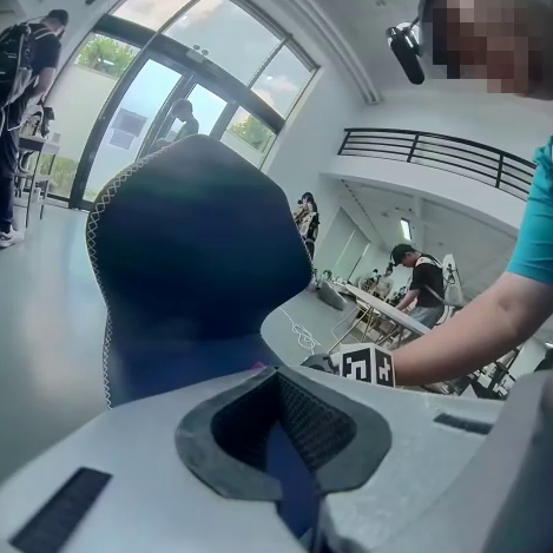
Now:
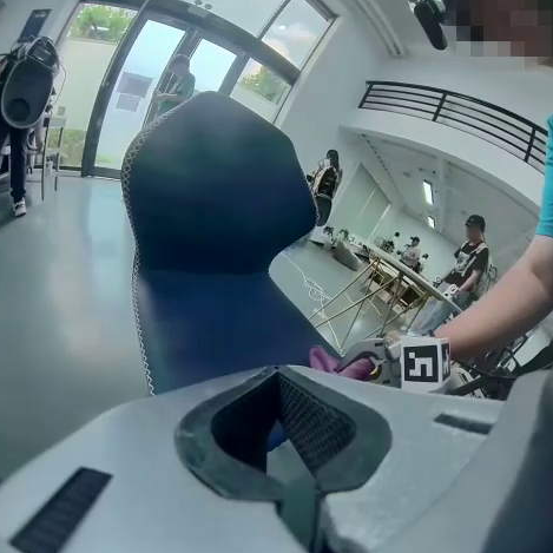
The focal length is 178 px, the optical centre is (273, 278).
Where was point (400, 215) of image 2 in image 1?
[379, 252]
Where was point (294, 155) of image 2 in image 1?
[285, 204]
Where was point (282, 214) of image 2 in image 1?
[274, 267]
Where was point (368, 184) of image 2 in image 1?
[348, 226]
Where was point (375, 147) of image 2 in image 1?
[354, 191]
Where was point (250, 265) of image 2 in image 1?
[239, 326]
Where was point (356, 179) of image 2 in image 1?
[337, 222]
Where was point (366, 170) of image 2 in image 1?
[345, 213]
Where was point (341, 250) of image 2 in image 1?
[326, 290]
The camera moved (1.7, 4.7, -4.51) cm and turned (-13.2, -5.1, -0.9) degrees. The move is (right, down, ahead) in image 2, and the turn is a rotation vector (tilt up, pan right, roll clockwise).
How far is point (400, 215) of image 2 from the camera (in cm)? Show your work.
Same point in image 1: (379, 252)
Lens distortion: too large to triangulate
Depth by eye ≈ 547.7 cm
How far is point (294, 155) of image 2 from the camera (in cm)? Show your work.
Same point in image 1: (285, 204)
Lens distortion: too large to triangulate
Depth by eye ≈ 42.8 cm
